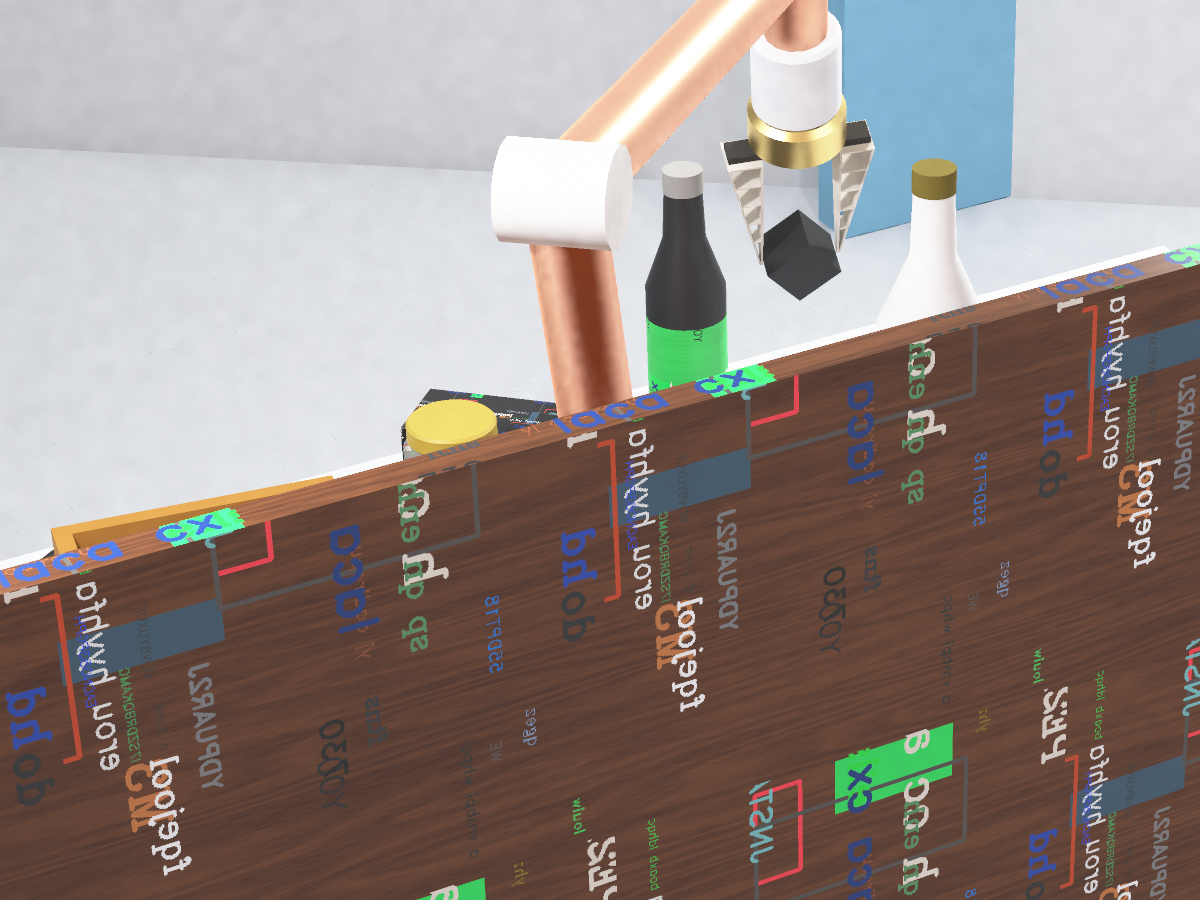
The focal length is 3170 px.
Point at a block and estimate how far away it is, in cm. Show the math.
Location: (799, 255)
Opposite edges: (777, 224), (820, 285)
Span in pixels = sqrt((820 - 777)**2 + (285 - 224)**2) = 75 px
Real span ~ 5.5 cm
Distance from the camera = focal length * real span / span in pixels = 3170 * 5.5 / 75 = 232.5 cm
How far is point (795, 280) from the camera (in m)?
2.323
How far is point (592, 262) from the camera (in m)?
1.705
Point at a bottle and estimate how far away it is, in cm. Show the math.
Location: (684, 289)
Opposite edges: (648, 277), (722, 275)
Span in pixels = sqrt((722 - 648)**2 + (277 - 275)**2) = 74 px
Real span ~ 5.4 cm
Distance from the camera = focal length * real span / span in pixels = 3170 * 5.4 / 74 = 231.3 cm
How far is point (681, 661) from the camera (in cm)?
156.5
